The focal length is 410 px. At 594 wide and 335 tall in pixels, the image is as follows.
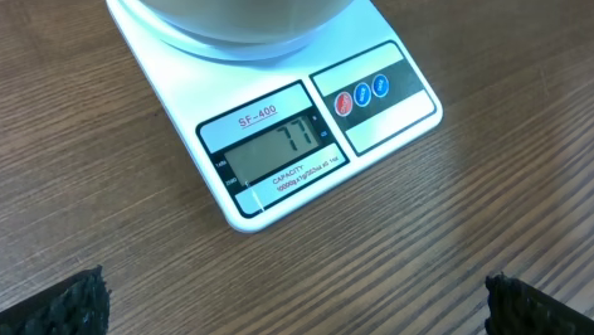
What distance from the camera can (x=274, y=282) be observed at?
0.710ft

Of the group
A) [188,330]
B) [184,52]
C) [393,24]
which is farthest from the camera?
[393,24]

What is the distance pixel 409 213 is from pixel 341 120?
0.070 meters

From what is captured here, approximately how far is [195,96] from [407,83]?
129mm

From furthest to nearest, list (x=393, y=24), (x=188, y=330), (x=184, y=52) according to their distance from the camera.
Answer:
(x=393, y=24), (x=184, y=52), (x=188, y=330)

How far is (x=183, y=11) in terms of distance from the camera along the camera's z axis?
176 mm

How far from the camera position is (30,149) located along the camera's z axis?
21.5cm

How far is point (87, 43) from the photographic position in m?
0.242

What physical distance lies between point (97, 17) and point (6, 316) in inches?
8.90

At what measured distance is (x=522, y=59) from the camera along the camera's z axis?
311 mm

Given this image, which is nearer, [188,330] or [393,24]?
[188,330]

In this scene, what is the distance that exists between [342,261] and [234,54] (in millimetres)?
128

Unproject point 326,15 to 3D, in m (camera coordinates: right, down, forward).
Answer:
(0.014, -0.073, 0.194)

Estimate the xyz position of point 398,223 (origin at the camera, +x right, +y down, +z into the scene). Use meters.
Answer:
(0.060, 0.033, 0.242)

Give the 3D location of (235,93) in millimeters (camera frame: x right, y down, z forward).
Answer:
(-33, -40, 222)

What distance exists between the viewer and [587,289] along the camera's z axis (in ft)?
0.829

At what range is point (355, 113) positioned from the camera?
23.9 cm

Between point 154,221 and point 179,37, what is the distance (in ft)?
0.317

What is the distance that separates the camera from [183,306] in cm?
20.3

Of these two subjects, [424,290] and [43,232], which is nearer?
[43,232]

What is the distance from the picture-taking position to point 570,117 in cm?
30.0

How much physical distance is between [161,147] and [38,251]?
77mm

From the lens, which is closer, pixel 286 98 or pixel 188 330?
pixel 188 330
